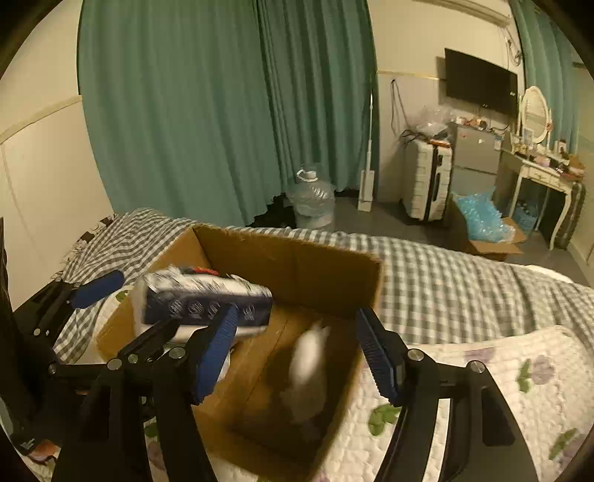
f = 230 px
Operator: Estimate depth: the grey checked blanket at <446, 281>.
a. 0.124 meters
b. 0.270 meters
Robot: b
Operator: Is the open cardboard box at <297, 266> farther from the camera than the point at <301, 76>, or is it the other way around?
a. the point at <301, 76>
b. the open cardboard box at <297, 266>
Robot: a
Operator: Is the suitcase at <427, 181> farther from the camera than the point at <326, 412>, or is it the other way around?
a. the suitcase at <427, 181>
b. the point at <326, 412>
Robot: a
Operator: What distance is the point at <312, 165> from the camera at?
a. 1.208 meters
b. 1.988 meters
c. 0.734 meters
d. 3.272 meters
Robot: b
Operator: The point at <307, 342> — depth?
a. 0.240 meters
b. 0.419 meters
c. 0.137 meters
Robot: a
